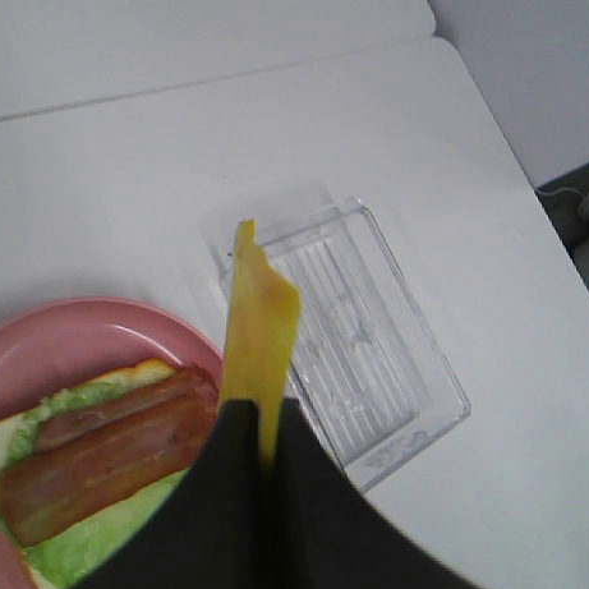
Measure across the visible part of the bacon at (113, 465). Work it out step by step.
Physical size ~ 4.3 cm
Opposite edges: (95, 430), (129, 494)
Apparent size = sqrt((129 - 95)**2 + (494 - 430)**2) = 72 px
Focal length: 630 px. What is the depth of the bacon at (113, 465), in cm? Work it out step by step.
Depth = focal length * physical size / apparent size = 630 * 4.3 / 72 = 37.6 cm
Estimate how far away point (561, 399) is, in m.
0.62
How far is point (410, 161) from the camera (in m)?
0.62
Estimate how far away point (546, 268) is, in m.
0.67
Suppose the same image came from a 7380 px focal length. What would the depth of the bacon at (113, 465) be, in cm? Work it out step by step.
Depth = focal length * physical size / apparent size = 7380 * 4.3 / 72 = 440.8 cm
